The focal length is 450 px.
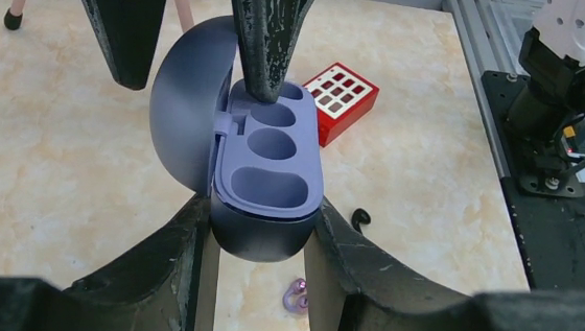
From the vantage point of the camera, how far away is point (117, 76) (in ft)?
0.457

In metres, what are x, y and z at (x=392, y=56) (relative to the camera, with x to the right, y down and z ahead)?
(0.136, -0.150, 0.625)

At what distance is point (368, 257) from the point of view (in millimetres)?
92

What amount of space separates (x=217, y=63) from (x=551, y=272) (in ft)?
1.448

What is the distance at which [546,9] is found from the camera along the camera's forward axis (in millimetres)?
431

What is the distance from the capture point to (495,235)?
0.467 metres

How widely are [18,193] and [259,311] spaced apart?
0.830ft

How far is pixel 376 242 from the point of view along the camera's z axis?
1.445 feet

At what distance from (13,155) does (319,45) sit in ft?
1.310

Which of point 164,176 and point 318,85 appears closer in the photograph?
point 164,176

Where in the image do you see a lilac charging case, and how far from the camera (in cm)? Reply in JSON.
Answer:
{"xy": [264, 170], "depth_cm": 11.0}

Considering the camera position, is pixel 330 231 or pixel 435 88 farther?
pixel 435 88

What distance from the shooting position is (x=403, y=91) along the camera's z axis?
0.584 meters

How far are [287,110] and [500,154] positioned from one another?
1.541 feet

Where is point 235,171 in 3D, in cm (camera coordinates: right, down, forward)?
(-1.4, 0.1, 10.9)

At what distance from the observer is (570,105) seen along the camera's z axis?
478 millimetres

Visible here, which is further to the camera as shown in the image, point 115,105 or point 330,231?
point 115,105

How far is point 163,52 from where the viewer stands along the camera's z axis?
1.843 ft
